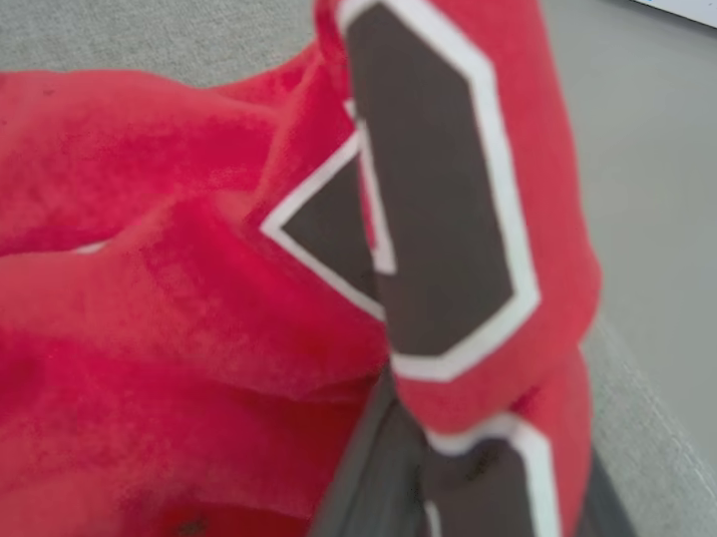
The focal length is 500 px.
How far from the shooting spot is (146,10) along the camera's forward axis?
18.6cm

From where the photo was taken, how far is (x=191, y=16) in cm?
18.7

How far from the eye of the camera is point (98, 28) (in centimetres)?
18.0

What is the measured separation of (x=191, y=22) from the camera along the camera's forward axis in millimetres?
186

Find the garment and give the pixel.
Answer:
(72, 355)

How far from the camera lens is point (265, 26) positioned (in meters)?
0.190
